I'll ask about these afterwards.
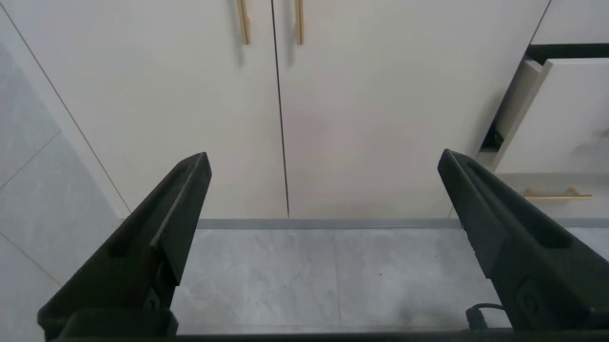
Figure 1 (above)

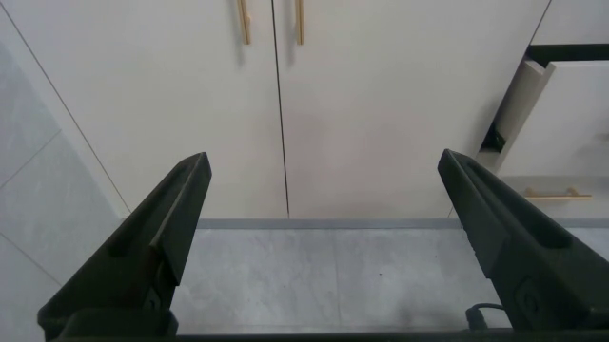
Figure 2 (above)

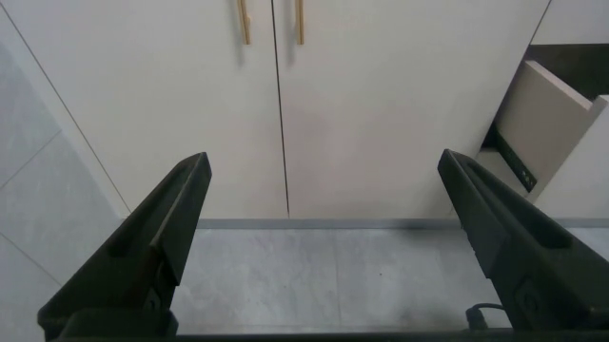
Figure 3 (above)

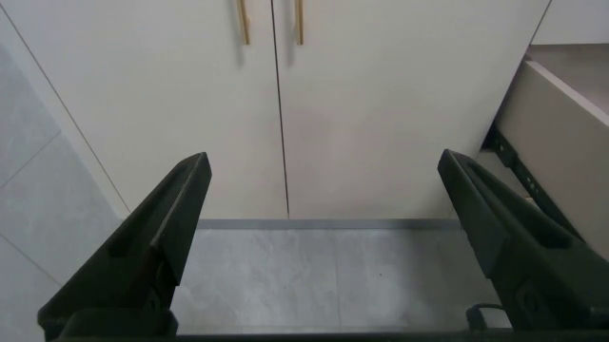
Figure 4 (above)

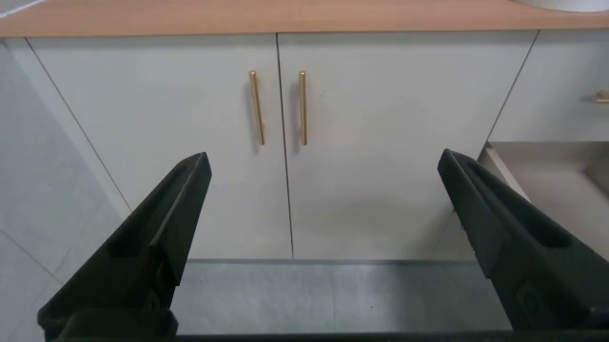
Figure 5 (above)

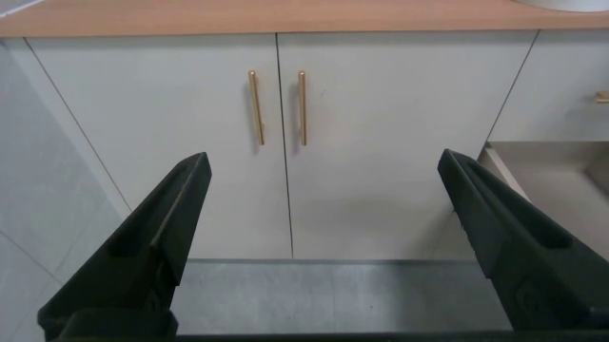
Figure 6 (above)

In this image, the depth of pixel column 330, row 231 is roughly 81.1 cm.
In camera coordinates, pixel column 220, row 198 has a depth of 72.7 cm.
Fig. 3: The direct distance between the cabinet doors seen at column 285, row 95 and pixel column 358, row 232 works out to 48.0 cm.
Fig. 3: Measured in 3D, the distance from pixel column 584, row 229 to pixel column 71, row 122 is 130.6 cm.
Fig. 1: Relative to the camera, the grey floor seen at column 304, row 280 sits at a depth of 76.9 cm.
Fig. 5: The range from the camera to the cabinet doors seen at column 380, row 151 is 62.0 cm.
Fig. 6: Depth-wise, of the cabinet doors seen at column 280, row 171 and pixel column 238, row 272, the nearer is the cabinet doors seen at column 280, row 171.
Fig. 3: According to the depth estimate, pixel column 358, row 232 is 86.9 cm from the camera.
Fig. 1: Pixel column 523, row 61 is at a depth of 51.0 cm.
